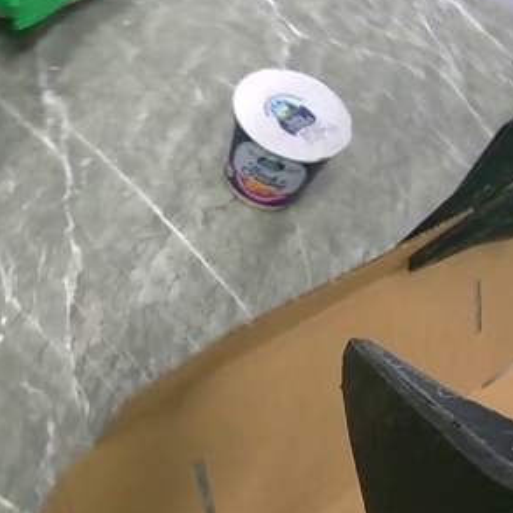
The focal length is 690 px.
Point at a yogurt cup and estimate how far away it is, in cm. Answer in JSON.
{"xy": [289, 119], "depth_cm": 40.3}
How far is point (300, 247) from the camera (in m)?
0.435
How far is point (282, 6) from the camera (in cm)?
56.5
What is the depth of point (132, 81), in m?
0.481
